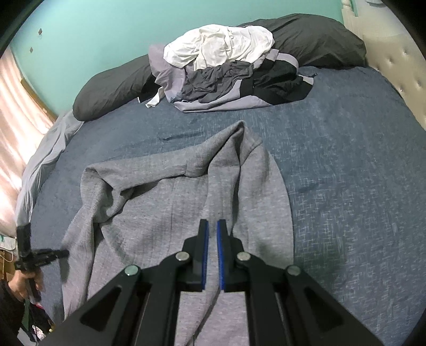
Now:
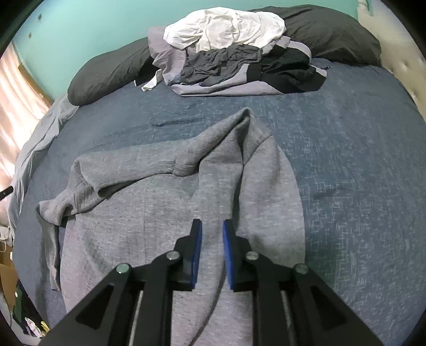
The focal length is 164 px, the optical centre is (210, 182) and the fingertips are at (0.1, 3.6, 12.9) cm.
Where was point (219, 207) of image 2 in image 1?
[222, 201]
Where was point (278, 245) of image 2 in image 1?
[270, 228]
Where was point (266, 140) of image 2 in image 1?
[257, 146]
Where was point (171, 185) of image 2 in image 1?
[185, 185]
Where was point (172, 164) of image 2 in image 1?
[185, 167]
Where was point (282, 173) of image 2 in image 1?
[270, 173]
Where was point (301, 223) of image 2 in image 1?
[288, 211]
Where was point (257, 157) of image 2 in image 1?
[250, 161]
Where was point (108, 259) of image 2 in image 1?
[130, 253]
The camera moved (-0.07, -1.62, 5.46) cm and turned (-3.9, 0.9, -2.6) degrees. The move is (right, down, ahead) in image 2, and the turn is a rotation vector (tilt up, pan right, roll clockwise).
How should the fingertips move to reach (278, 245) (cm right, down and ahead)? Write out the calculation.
In image 1: (270, 228)
Lens distortion: too large to triangulate
Estimated depth ≈ 16.4 cm
Right of the camera ≈ 7.7 cm
Down from the camera ≈ 7.1 cm
From the fingertips = (right, down, depth) − fingertips = (7.7, 7.1, 16.4) − (0.1, 3.6, 12.9) = (7.6, 3.5, 3.5) cm
Between the fingers? no
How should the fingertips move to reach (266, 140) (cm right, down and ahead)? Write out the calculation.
In image 1: (257, 146)
Lens distortion: too large to triangulate
Estimated depth ≈ 21.1 cm
Right of the camera ≈ 7.6 cm
Down from the camera ≈ -5.8 cm
From the fingertips = (right, down, depth) − fingertips = (7.6, -5.8, 21.1) − (0.1, 3.6, 12.9) = (7.5, -9.4, 8.2) cm
Between the fingers? no
